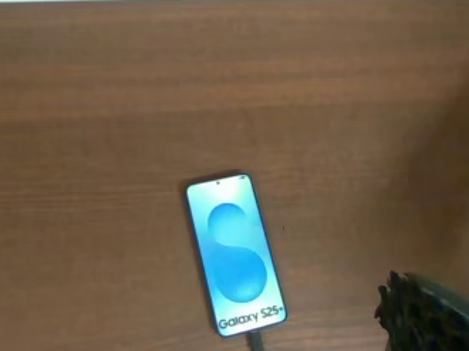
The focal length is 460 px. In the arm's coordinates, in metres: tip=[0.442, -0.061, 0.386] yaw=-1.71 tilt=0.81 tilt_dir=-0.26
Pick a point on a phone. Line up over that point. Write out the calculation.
Phone: at (232, 242)
Where the gripper would land: (129, 293)
Offset right in the picture ≈ 0.105 m
Offset up in the picture ≈ 0.052 m
Picture right, in the arm's axes = (cos(yaw), sin(yaw)) = (cos(-1.71), sin(-1.71)) = (-0.139, -0.990)
Picture up, in the arm's axes = (-sin(yaw), cos(yaw)) = (0.990, -0.139)
Move = offset right × picture right + offset up × picture up = 0.105 × (-0.139, -0.990) + 0.052 × (0.990, -0.139) = (0.037, -0.111) m
New position = tip + move = (0.442, -0.061) + (0.037, -0.111) = (0.479, -0.172) m
Distance to move = √(0.037² + (-0.111)²) = 0.117 m
Lined up already (within 0.02 m)? 0.117 ≥ 0.02, so no
